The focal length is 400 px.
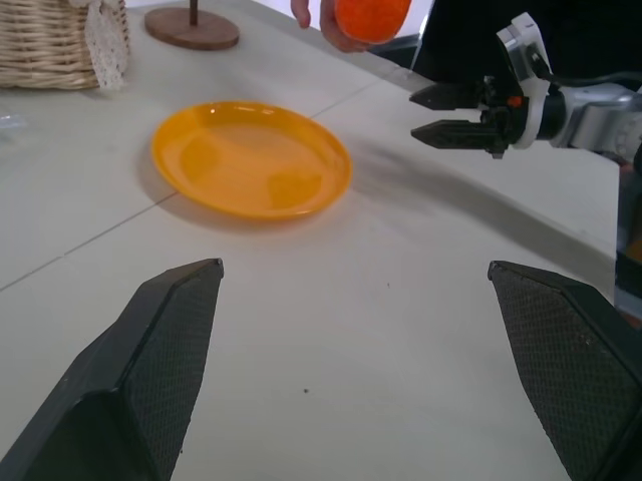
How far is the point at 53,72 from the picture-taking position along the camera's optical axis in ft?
1.28

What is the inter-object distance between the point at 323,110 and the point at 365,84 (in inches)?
5.56

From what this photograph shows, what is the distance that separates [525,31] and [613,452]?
371 mm

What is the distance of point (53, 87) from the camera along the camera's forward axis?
40.1 cm

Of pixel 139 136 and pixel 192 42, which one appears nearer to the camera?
pixel 139 136

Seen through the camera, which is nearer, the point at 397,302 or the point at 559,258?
the point at 397,302

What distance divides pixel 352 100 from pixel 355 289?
0.34 metres

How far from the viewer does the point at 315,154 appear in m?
0.43

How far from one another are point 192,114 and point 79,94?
126mm

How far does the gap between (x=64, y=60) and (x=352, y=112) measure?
1.082 ft

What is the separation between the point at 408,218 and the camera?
395mm

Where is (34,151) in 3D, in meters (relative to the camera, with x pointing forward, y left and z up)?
(0.343, 0.253, 0.080)

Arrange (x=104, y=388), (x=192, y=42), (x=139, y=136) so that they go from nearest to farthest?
(x=104, y=388) → (x=139, y=136) → (x=192, y=42)

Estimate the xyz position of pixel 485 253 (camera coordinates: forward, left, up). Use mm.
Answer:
(381, -155, -10)

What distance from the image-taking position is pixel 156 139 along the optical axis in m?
0.36

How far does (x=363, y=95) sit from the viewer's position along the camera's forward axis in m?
0.58

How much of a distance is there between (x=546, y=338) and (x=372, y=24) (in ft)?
1.09

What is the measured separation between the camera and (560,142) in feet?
1.26

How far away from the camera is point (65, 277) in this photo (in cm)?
26.5

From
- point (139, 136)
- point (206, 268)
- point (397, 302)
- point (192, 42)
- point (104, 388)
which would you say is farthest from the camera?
point (192, 42)

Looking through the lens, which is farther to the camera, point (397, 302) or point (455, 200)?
point (455, 200)

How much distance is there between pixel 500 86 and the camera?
38.3 cm

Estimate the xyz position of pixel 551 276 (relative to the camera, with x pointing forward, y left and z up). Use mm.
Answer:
(83, -48, -7)
